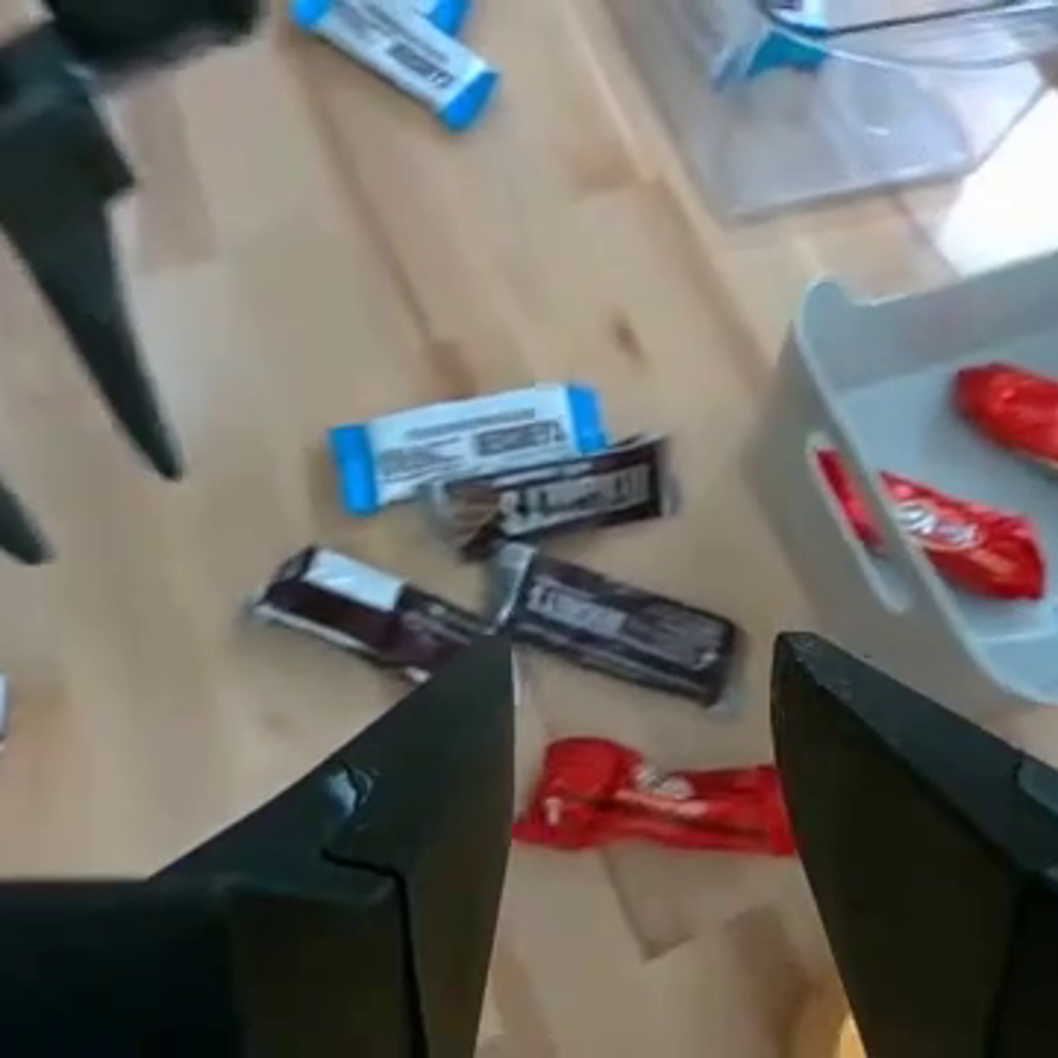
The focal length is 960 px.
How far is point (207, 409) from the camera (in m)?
0.331
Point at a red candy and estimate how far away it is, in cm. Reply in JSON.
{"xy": [1035, 415], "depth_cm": 33.9}
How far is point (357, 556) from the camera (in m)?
0.316
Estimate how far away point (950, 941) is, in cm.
6.8
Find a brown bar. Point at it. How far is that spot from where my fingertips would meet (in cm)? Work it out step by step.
Where the fingertips would meet: pixel (669, 687), depth ≈ 10.9 cm
Brown bar: pixel (612, 627), depth ≈ 30.6 cm
Ahead = object depth - fingertip depth = 30.6 - 10.9 = 19.7 cm
Right of the fingertips ≈ 0.1 cm
Down from the fingertips ≈ 1.4 cm
Straight-line distance = √(ahead² + right² + down²) = √(19.7² + 0.1² + 1.4²) = 19.7 cm
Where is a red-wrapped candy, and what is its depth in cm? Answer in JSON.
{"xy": [977, 542], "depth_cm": 32.2}
